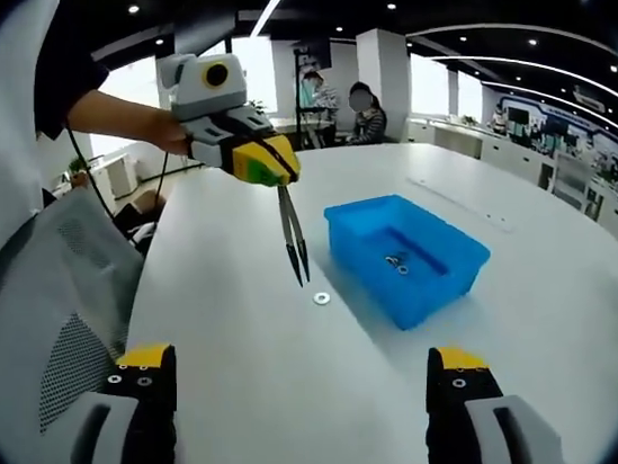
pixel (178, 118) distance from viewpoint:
7.6 in
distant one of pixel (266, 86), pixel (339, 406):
Pixel (266, 86)
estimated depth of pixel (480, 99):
187.3 in
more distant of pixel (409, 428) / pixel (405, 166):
Pixel (405, 166)
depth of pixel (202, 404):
5.1 in
